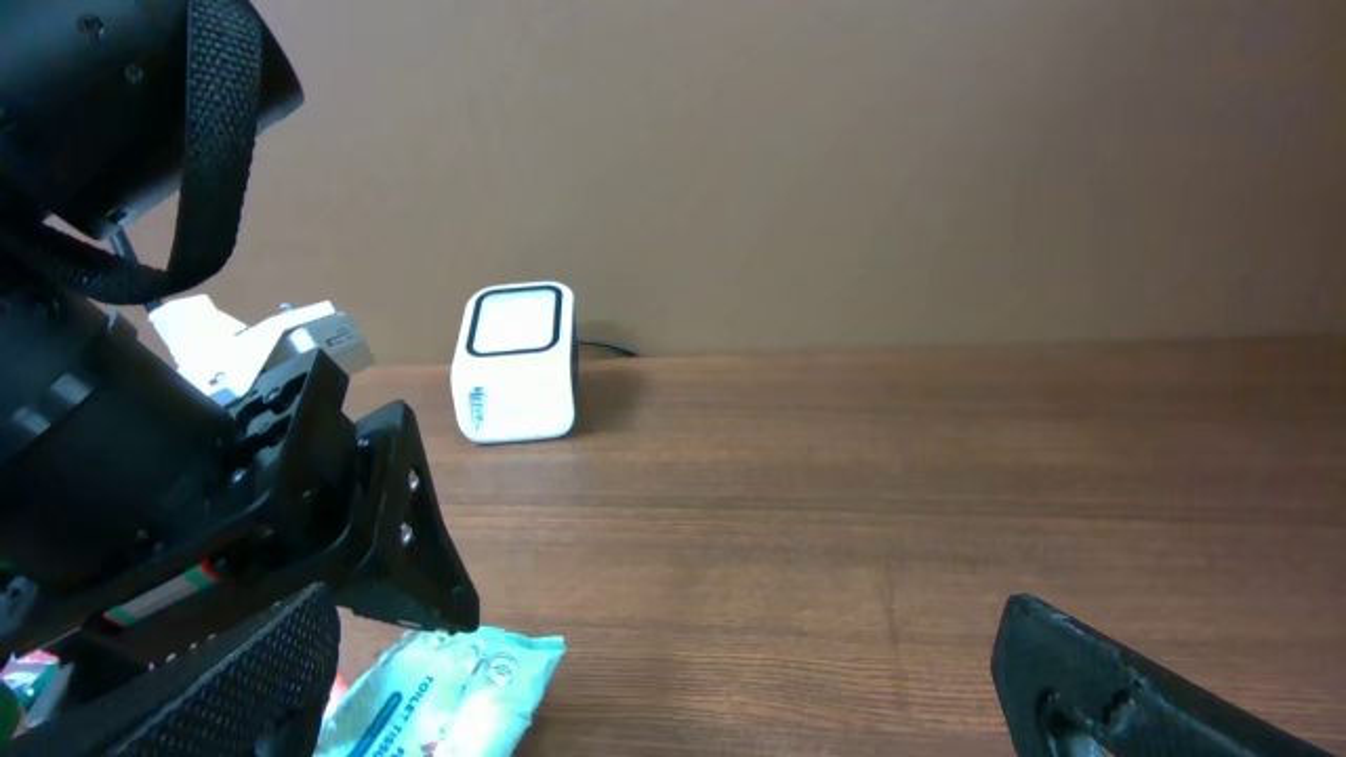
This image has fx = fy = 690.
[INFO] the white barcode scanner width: 0.09 metres
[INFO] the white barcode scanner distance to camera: 0.50 metres
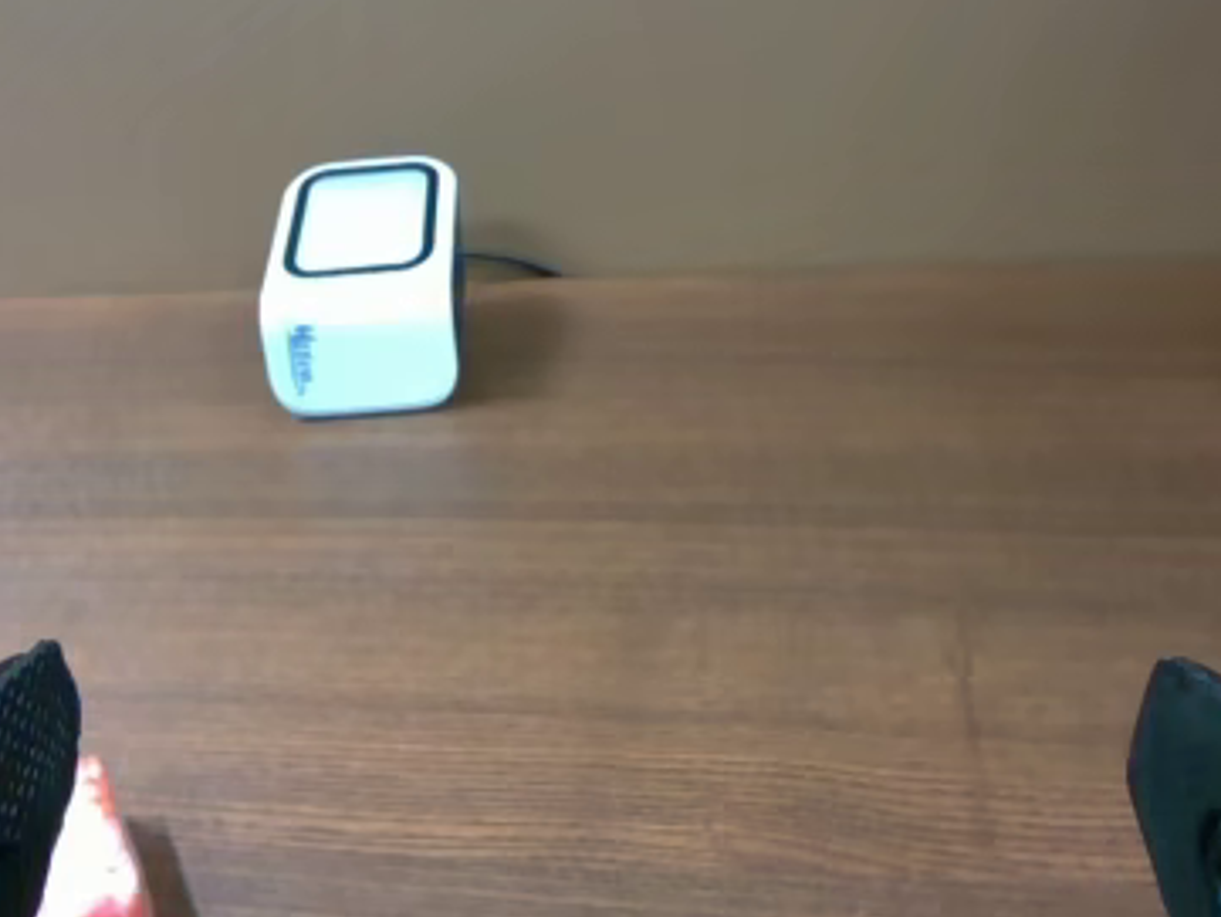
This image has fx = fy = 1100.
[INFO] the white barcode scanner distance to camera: 0.50 metres
